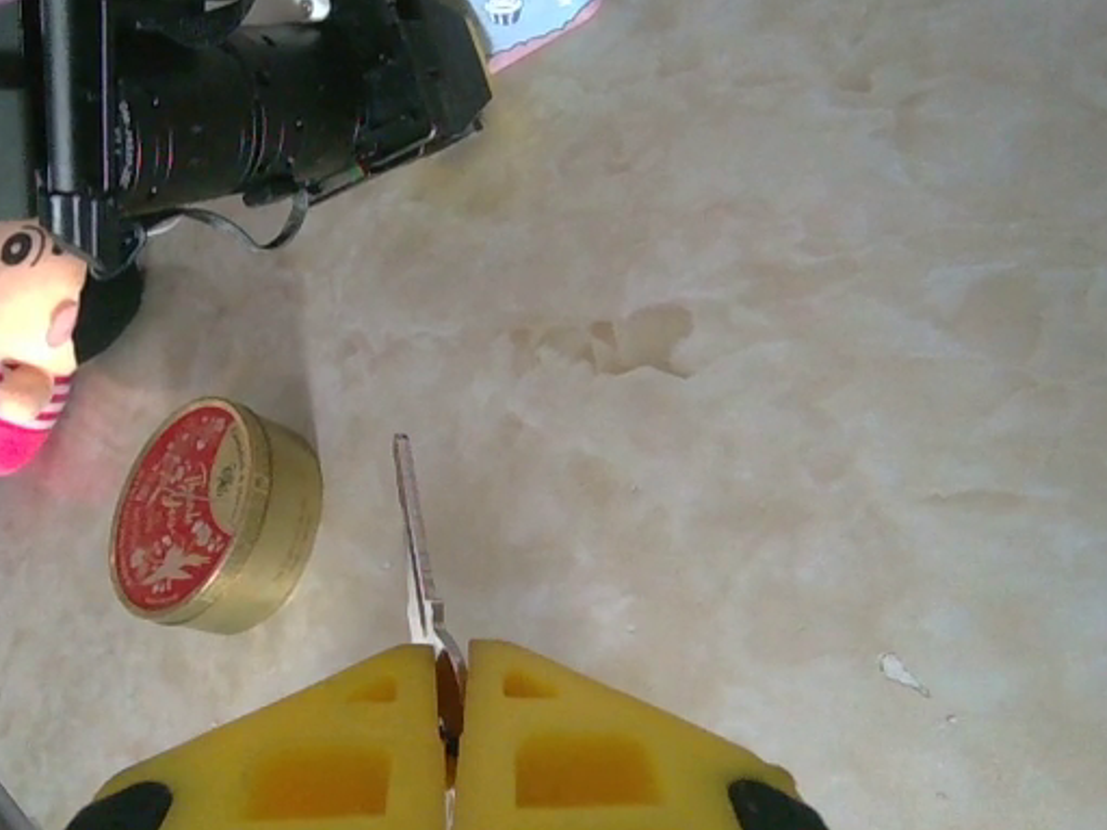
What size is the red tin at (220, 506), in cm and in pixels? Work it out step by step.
Real size ≈ 9.0 cm
Edge pixels: (182, 624), (252, 412)
Size in pixels = sqrt((252 - 182)^2 + (624 - 412)^2) = 223 px
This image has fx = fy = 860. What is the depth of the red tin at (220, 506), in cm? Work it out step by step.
Distance from the camera = focal length * real size / size in pixels = 860 * 9.0 / 223 = 34.7 cm
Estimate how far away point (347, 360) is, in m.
0.394
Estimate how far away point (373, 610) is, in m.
0.325
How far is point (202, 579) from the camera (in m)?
0.335
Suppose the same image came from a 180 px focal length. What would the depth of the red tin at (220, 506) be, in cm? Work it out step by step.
Distance from the camera = focal length * real size / size in pixels = 180 * 9.0 / 223 = 7.3 cm
